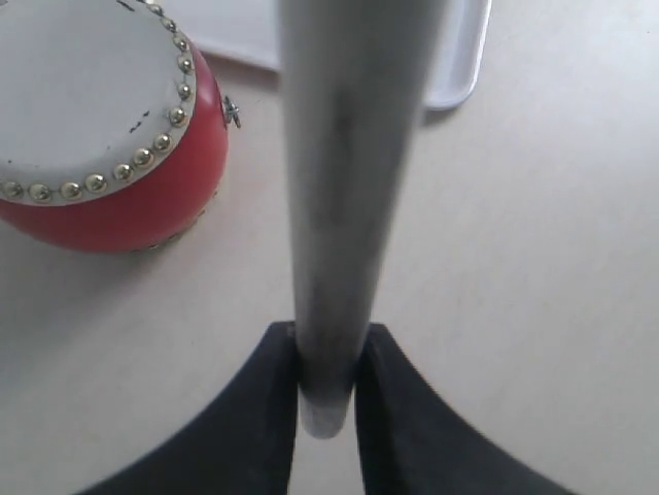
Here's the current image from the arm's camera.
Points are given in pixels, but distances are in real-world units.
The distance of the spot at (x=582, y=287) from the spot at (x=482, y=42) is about 0.188 metres.
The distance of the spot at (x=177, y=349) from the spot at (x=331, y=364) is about 0.234 metres.
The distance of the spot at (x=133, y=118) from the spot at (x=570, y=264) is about 0.283 metres.
